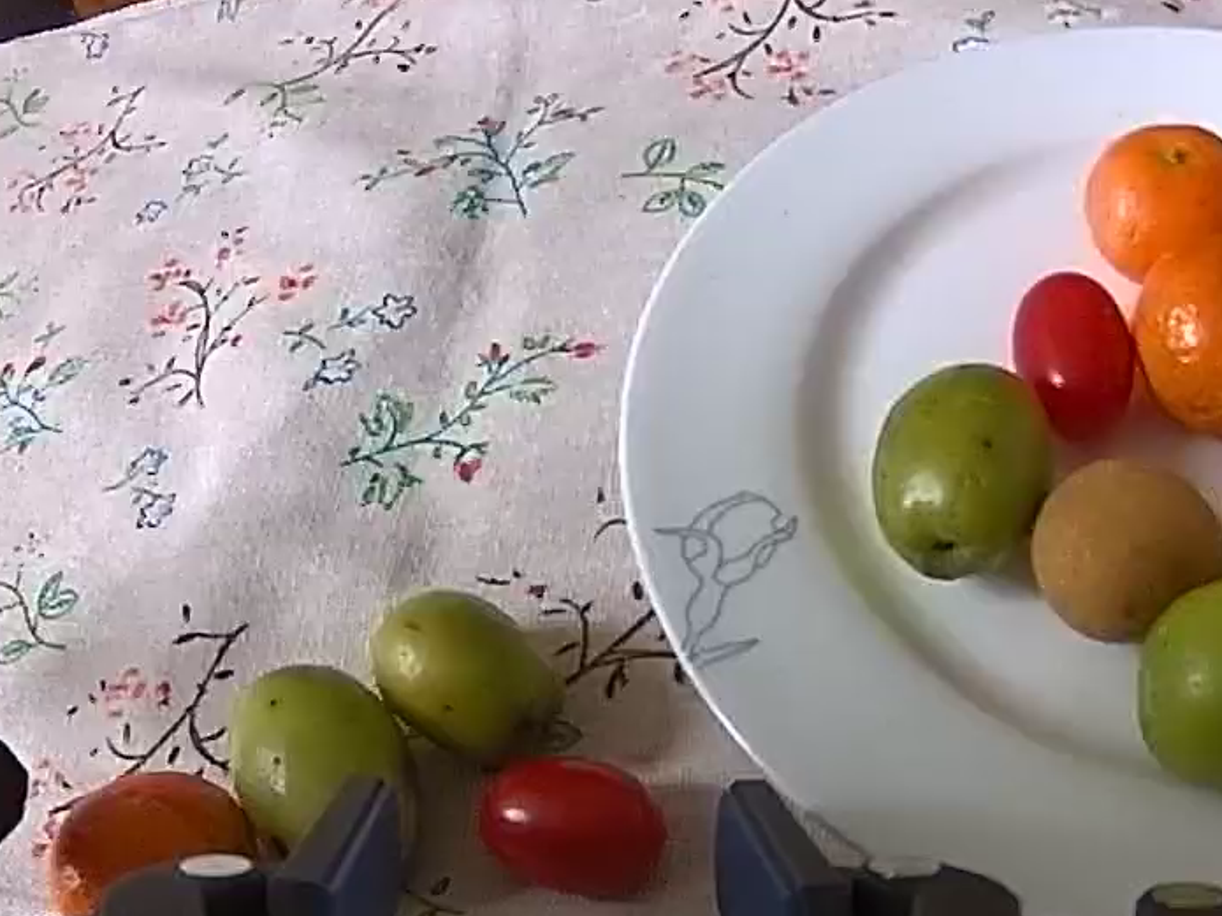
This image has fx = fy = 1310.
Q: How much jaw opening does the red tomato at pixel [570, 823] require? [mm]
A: 19 millimeters
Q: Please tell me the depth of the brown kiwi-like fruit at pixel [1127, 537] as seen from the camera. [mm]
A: I'd say 169 millimeters.
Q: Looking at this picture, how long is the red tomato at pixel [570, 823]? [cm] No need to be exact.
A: It's about 3 centimeters long.
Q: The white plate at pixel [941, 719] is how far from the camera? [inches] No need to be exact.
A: Around 7 inches.
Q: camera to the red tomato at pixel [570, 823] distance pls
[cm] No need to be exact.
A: About 18 centimeters.
